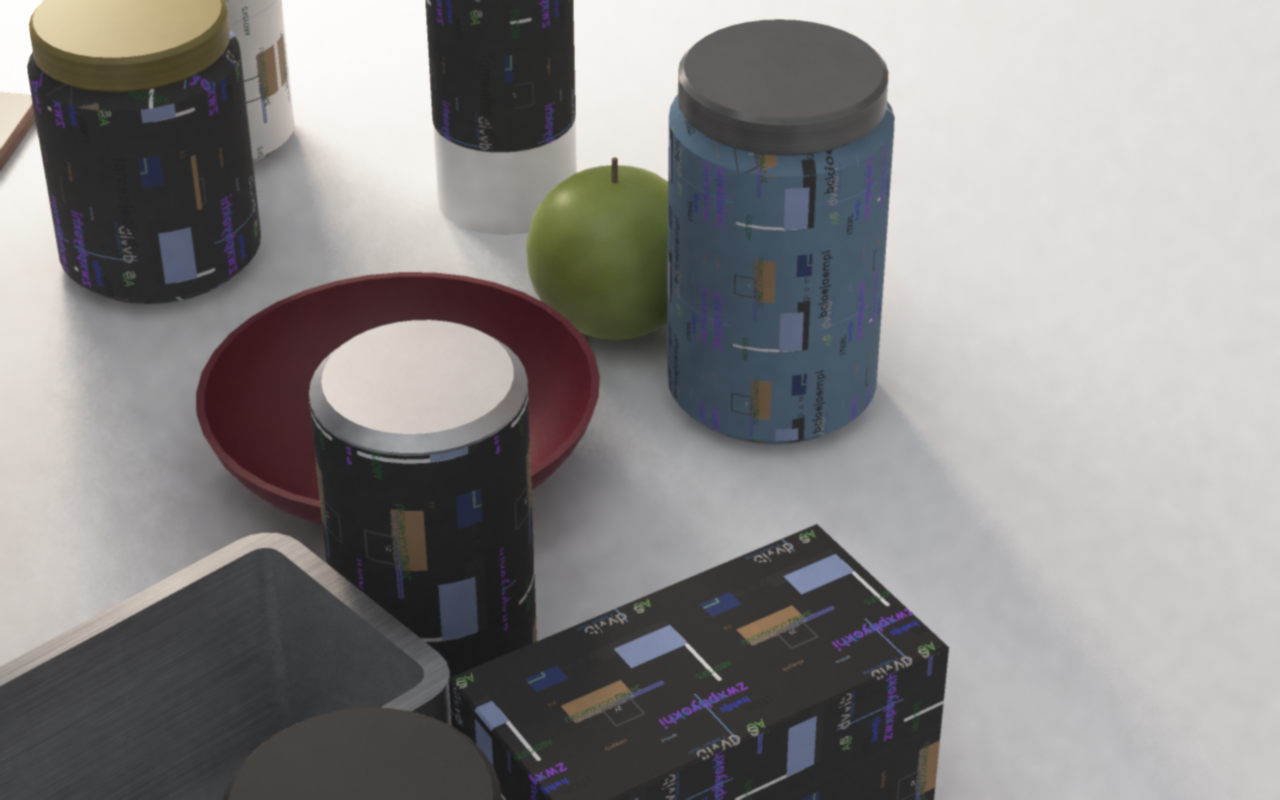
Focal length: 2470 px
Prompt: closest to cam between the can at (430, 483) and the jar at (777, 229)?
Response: the can

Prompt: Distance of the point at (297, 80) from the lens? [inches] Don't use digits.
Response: forty-five inches

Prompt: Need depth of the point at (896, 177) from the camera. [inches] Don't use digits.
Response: forty-two inches

